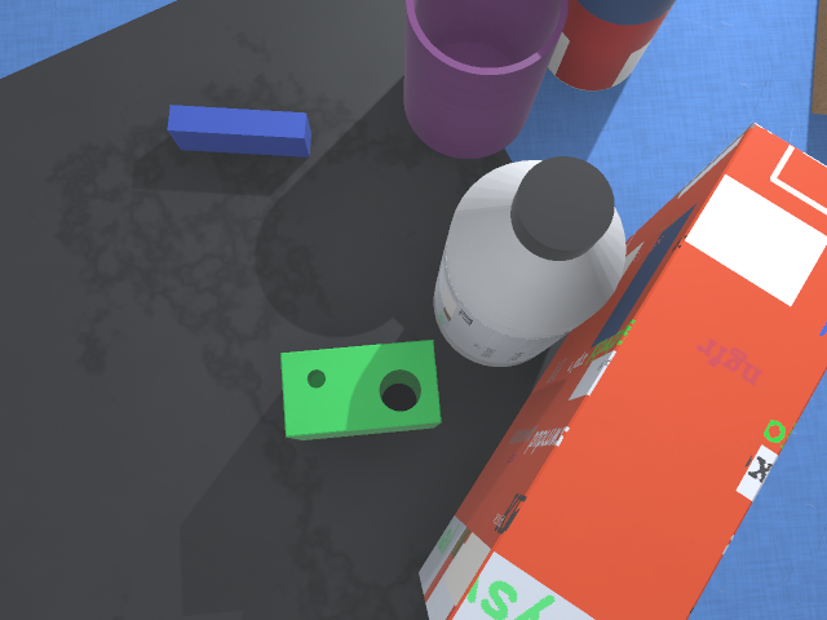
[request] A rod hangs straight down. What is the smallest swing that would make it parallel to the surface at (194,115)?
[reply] 90°
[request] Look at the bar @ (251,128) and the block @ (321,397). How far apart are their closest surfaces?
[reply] 11 centimetres
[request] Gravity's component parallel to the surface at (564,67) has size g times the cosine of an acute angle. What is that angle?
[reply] 0°
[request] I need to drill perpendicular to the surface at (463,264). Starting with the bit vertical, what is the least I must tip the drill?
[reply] 58°
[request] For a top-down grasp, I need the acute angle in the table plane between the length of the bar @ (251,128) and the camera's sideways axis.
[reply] 3°
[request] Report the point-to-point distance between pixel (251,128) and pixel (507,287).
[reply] 18 centimetres
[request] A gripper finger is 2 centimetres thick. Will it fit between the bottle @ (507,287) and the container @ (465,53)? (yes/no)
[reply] yes
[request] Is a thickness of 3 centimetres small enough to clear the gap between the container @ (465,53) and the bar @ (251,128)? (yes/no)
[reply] yes
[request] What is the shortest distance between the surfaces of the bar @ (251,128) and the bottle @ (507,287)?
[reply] 9 centimetres
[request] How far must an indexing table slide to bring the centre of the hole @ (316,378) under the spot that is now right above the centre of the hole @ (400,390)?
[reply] 3 centimetres
